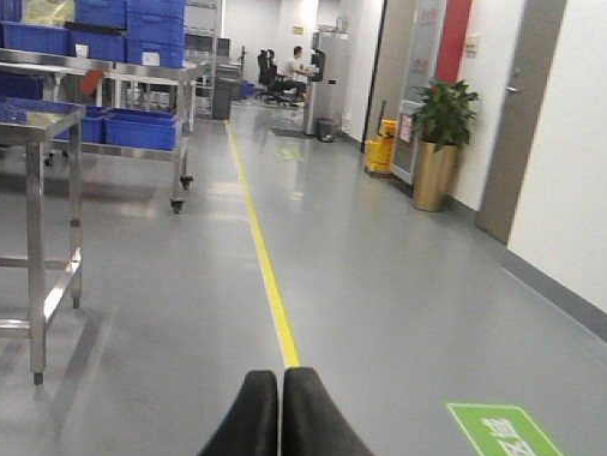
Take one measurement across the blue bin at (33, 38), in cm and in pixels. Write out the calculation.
True span ≈ 35.3 cm
Endpoints: (4, 35), (68, 42)
Span in pixels = √((68 - 4)² + (42 - 35)²) = 64 px
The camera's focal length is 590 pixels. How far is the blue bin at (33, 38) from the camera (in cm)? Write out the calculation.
Depth = focal length · true span / span in pixels = 590 · 35.3 / 64 = 325.4 cm
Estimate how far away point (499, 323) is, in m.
2.677
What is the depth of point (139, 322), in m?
2.236
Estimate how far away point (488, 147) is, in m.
4.189
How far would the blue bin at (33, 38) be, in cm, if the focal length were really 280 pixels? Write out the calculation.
Depth = focal length · true span / span in pixels = 280 · 35.3 / 64 = 154.4 cm
